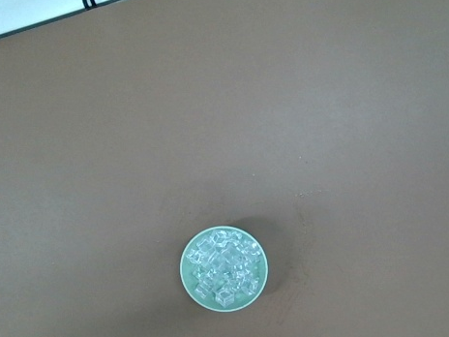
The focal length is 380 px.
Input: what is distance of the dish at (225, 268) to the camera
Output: 0.584 m
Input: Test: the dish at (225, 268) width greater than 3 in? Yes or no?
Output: yes
